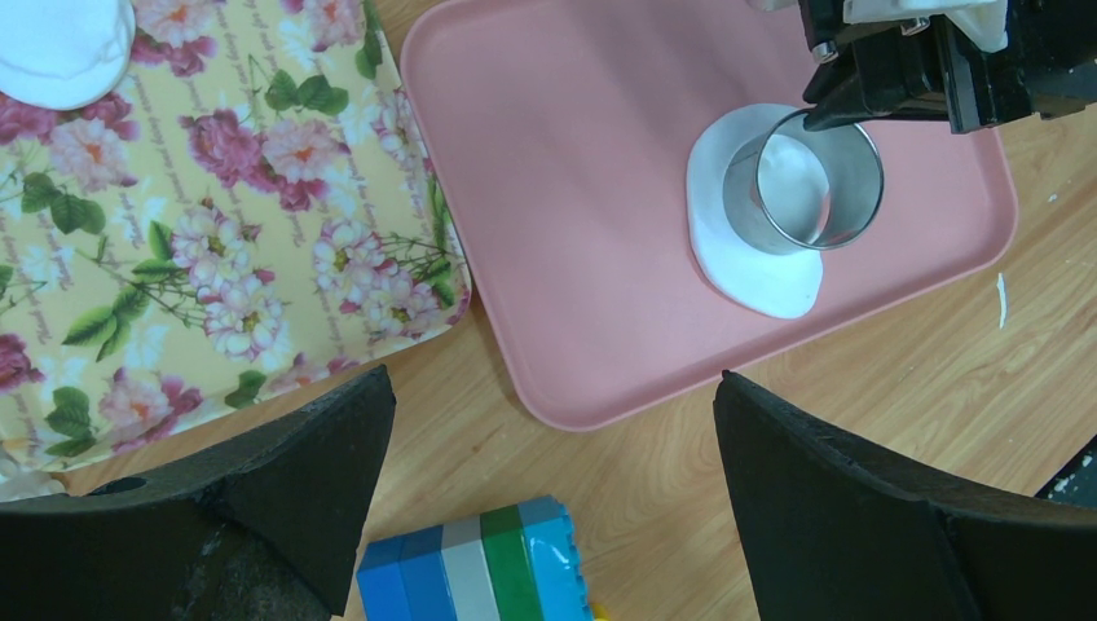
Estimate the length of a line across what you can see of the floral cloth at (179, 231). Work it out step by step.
Real size ≈ 16.2 cm
Edges: (121, 72), (243, 406)
Size in the image = sqrt((243 - 121)^2 + (406 - 72)^2) = 356 px
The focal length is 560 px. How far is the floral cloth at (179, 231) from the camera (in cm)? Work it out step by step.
Depth = focal length * real size / size in the image = 560 * 16.2 / 356 = 25.5 cm
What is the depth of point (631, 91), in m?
0.293
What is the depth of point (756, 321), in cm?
30.7
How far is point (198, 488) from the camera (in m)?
0.072
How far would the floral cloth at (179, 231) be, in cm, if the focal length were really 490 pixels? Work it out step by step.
Depth = focal length * real size / size in the image = 490 * 16.2 / 356 = 22.3 cm
